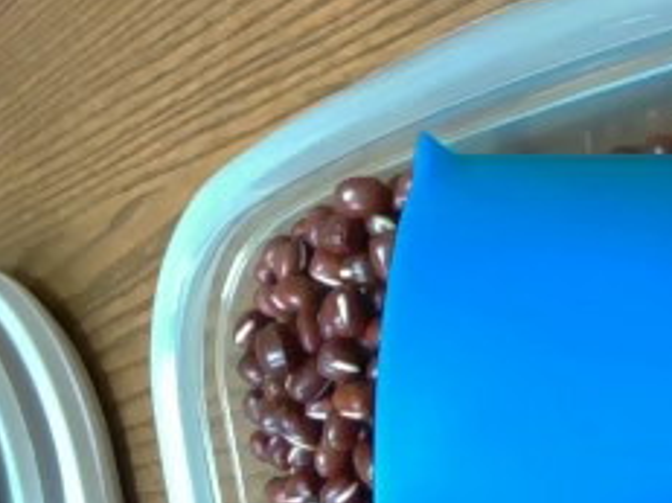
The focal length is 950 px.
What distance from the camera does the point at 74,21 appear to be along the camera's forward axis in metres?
0.32

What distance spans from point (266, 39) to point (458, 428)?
0.583ft

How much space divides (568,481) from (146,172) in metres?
0.23

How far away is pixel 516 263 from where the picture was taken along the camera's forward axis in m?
0.10

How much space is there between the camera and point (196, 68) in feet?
0.90

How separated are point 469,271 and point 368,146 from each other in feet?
0.12

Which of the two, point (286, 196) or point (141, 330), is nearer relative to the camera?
point (286, 196)

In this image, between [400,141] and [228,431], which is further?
[228,431]

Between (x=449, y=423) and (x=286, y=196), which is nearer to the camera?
(x=449, y=423)

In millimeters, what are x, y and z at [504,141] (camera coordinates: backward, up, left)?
(-125, 14, -22)

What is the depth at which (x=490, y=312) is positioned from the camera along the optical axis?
95 millimetres

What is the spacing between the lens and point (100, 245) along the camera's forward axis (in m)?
0.32

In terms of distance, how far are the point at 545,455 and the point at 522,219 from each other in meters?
0.03

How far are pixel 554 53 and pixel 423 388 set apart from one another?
0.04m

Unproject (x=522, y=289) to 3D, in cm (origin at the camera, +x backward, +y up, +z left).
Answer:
(-9.6, -0.4, -1.9)

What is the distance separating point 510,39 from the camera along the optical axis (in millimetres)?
109

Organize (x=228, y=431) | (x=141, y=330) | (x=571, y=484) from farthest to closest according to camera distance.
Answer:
(x=141, y=330) → (x=228, y=431) → (x=571, y=484)

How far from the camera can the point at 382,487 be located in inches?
3.55

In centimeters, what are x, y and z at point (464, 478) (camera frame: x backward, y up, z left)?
(-8.9, -2.2, -1.2)

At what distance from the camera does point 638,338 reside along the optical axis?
91 millimetres

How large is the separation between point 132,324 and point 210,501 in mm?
154

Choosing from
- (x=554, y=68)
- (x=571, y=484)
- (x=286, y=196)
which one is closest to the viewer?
(x=571, y=484)

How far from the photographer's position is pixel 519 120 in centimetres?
12.3
